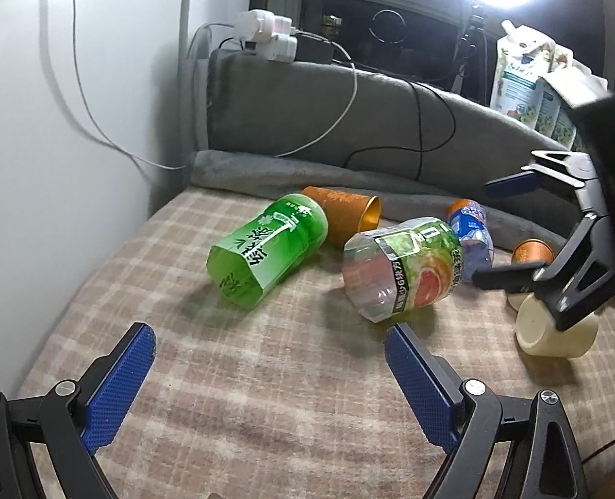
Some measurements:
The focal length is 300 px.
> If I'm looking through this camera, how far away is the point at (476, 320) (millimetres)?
289 millimetres or so.
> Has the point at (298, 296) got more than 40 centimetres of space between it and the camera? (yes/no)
No
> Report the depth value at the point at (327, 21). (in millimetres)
Maybe 923 millimetres.
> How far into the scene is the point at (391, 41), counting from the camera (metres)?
The camera is 0.945 metres from the point at (391, 41).
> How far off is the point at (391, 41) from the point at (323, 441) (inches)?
The distance is about 49.9 inches.
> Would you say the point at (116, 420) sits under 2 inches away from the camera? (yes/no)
No
